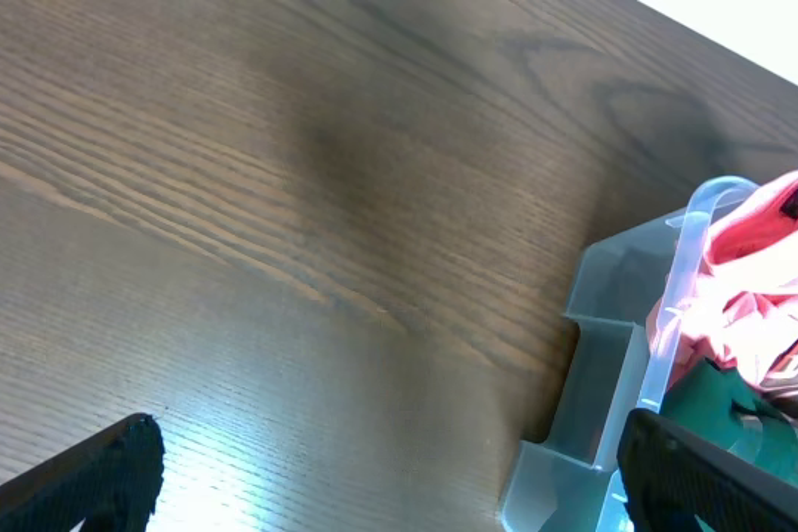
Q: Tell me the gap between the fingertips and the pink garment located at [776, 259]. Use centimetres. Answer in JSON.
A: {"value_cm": 26}
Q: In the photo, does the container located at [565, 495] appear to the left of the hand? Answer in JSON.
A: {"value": false}
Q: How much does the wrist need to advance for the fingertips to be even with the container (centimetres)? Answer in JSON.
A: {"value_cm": 14}
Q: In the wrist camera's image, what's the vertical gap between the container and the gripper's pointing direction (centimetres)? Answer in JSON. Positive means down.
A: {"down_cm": 19}
